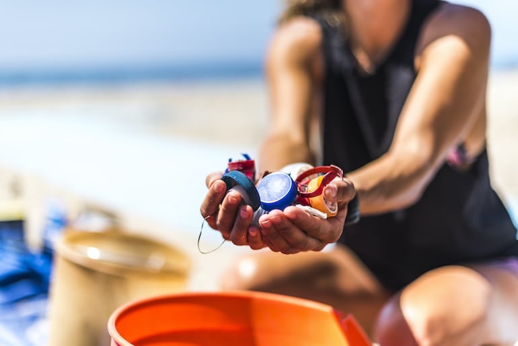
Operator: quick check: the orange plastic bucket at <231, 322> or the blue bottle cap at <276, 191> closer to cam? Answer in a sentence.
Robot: The blue bottle cap is the nearer one.
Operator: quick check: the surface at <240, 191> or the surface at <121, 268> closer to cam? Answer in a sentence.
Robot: The surface at <240, 191> is the nearer one.
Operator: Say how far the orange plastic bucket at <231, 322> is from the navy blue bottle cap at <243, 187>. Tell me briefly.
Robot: approx 28.1 centimetres
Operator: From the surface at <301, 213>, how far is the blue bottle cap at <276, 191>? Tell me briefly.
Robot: Roughly 4.4 centimetres.
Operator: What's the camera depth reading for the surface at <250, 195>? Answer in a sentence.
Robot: It's roughly 83.1 centimetres from the lens.
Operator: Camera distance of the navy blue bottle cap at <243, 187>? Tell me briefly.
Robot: Around 82.8 centimetres.
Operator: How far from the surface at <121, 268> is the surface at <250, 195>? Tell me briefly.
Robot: ~44.6 centimetres
